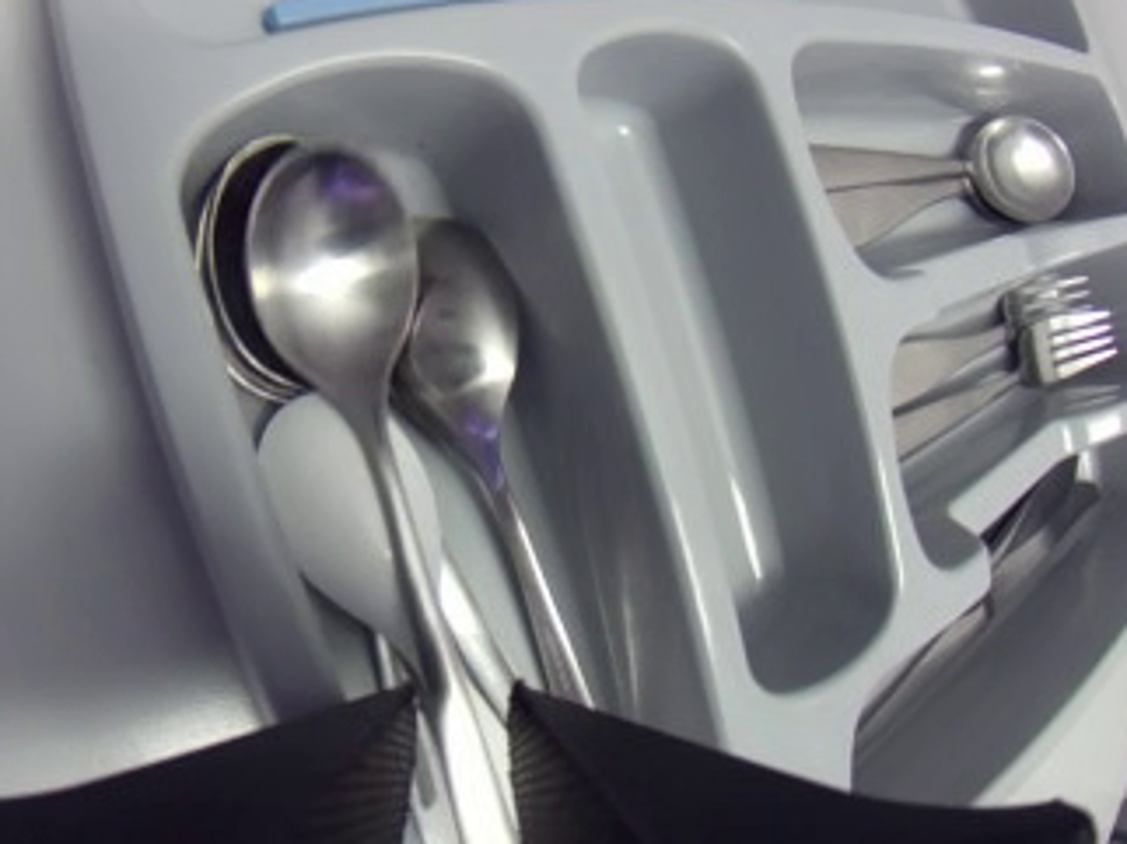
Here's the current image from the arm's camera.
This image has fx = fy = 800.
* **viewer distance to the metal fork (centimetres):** 24.5
